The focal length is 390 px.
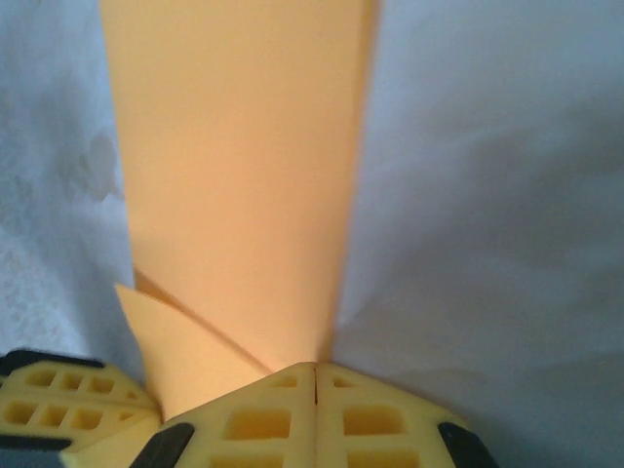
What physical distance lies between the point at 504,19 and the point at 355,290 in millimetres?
53

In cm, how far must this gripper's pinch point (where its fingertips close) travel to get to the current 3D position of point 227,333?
3.8

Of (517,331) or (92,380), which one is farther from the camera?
(92,380)

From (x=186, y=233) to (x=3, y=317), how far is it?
1.594 feet

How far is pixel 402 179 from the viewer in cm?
6.8

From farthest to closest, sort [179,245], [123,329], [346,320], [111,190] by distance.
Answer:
[123,329], [111,190], [179,245], [346,320]

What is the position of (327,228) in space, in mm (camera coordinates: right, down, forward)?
(3, -2, 82)

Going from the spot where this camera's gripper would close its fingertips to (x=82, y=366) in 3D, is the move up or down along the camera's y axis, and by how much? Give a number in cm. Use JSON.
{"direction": "down", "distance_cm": 2.4}

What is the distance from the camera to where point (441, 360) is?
7.1cm

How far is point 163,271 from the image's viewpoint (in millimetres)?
140

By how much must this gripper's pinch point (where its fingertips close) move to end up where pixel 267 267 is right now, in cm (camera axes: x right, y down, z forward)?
(-1.2, -2.8, 0.6)

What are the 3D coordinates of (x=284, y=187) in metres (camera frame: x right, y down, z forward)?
(-0.006, -0.012, 0.088)

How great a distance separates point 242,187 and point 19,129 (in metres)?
0.210

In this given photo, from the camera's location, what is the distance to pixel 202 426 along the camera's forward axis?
0.207ft

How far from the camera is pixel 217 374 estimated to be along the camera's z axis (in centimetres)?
13.0

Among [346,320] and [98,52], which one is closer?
[346,320]

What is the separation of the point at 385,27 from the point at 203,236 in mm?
77

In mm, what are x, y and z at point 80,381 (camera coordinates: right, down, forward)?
(-106, 66, 173)

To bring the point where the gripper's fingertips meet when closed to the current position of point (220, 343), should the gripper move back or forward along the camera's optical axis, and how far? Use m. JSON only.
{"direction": "forward", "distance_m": 0.030}

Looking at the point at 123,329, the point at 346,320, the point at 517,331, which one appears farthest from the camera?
the point at 123,329

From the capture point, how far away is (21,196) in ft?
0.850

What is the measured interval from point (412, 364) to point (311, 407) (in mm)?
22

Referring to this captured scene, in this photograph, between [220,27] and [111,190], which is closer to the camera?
[220,27]

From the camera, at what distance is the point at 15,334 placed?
424 millimetres

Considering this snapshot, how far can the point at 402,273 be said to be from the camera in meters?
0.072

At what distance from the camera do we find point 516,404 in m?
0.063

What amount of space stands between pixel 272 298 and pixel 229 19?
68 mm
